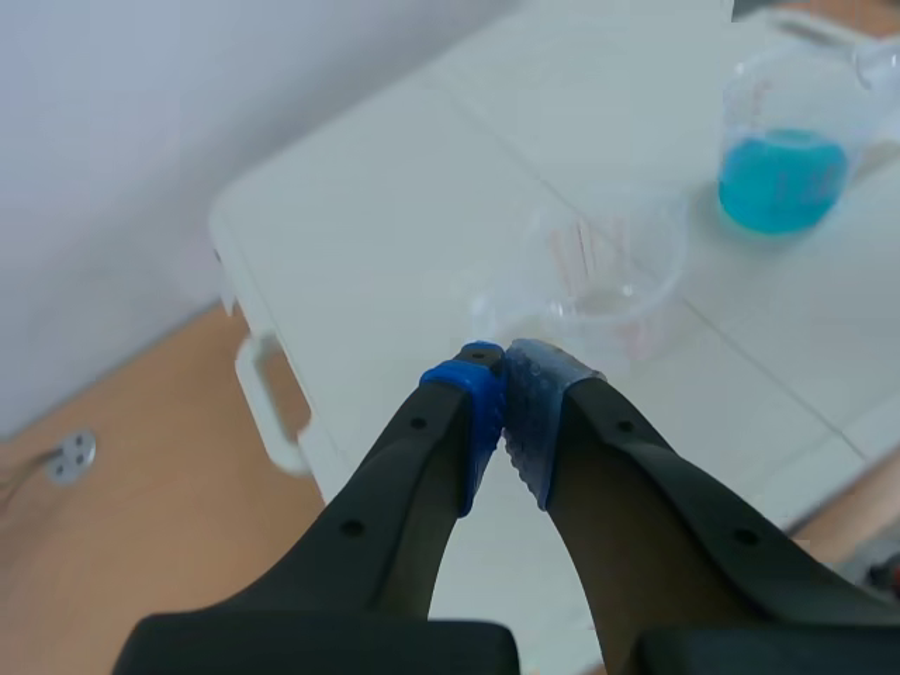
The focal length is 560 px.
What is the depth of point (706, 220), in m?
0.40
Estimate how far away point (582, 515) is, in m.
0.10
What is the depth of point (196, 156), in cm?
67.5
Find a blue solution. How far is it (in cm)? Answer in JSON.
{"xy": [782, 177], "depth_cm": 33.7}
